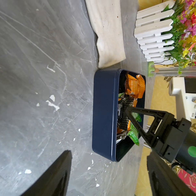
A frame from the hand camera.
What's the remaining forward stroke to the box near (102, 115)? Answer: 4.8 in
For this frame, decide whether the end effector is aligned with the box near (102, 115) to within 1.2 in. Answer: No
